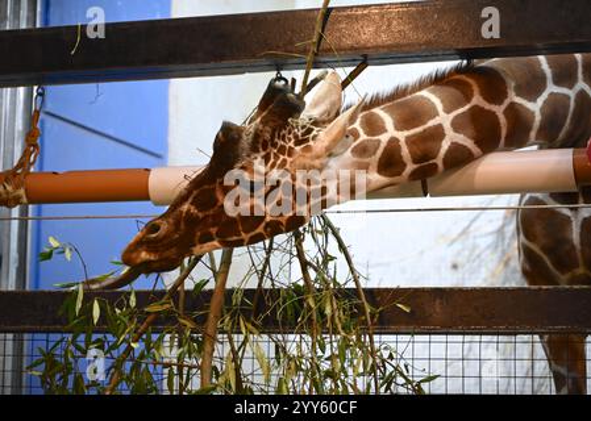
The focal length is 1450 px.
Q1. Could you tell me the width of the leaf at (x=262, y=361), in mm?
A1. 23 millimetres

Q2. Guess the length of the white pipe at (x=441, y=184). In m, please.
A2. 1.240 metres

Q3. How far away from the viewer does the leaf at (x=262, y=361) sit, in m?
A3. 3.913 metres

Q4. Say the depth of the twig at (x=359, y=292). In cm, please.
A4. 407.9 centimetres

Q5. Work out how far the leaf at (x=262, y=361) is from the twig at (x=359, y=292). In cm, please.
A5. 36.3 centimetres

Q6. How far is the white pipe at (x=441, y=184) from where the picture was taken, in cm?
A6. 444.6 centimetres

